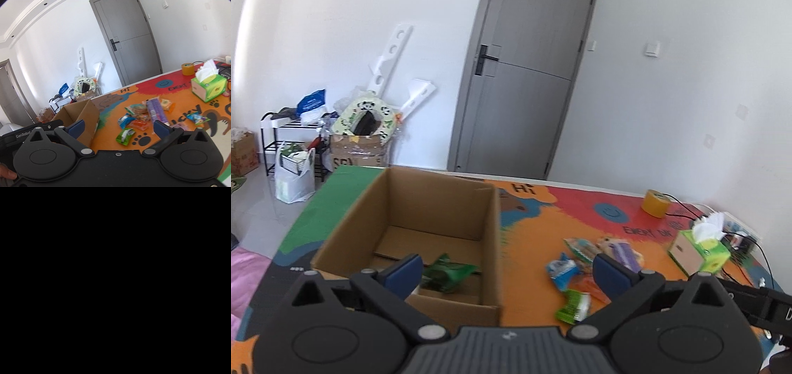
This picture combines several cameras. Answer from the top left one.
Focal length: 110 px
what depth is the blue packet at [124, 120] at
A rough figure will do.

It's about 33 centimeters away.

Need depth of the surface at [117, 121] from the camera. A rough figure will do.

About 38 centimeters from the camera.

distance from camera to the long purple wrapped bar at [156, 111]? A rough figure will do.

About 30 centimeters from the camera.

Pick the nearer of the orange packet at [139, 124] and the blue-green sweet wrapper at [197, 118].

That's the blue-green sweet wrapper.

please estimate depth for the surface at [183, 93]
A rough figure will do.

Looks like 38 centimeters.

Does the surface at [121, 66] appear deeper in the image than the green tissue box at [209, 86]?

Yes

